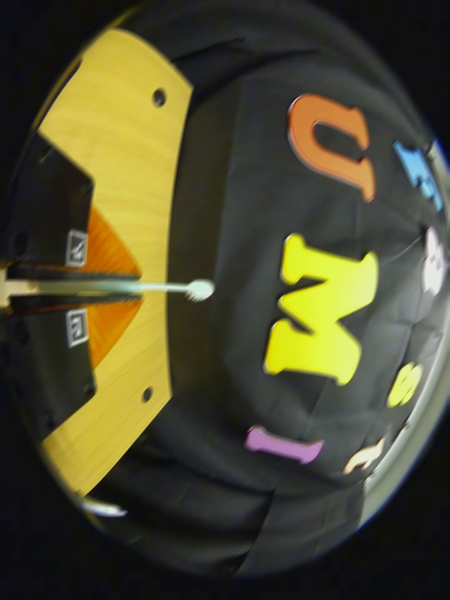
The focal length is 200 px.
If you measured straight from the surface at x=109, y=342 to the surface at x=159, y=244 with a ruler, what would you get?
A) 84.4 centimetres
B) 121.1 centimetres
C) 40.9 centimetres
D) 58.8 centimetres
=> C
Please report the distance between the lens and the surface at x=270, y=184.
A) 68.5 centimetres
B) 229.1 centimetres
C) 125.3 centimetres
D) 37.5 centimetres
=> D
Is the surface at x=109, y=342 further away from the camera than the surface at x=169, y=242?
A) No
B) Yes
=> A
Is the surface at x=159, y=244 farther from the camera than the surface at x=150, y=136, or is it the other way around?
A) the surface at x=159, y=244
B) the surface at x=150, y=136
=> A
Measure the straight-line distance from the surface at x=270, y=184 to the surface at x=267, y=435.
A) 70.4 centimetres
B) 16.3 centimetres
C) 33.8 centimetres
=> A
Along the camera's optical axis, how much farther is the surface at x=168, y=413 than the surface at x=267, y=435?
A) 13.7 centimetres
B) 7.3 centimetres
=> A
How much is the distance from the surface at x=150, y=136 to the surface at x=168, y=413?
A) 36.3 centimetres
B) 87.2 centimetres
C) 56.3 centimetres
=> B
